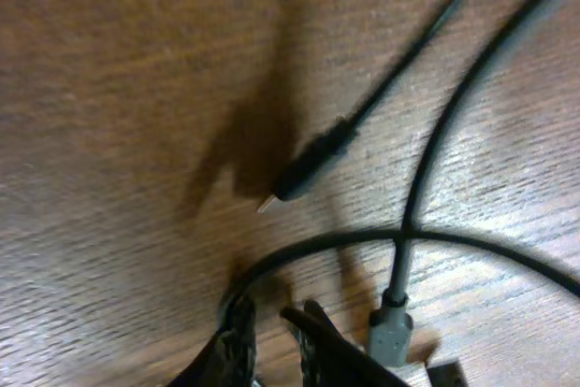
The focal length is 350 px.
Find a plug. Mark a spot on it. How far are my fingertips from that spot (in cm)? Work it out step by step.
Where the fingertips would meet: pixel (281, 317), depth ≈ 9.5 cm
Plug: pixel (390, 328), depth ≈ 10.8 cm
Ahead = object depth − fingertip depth = 10.8 − 9.5 = 1.3 cm
Right of the fingertips ≈ 3.4 cm
Down from the fingertips ≈ 0.8 cm
Distance = √(ahead² + right² + down²) = √(1.3² + 3.4² + 0.8²) = 3.7 cm
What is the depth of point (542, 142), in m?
0.101
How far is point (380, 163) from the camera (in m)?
0.089
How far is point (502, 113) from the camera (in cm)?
9.3
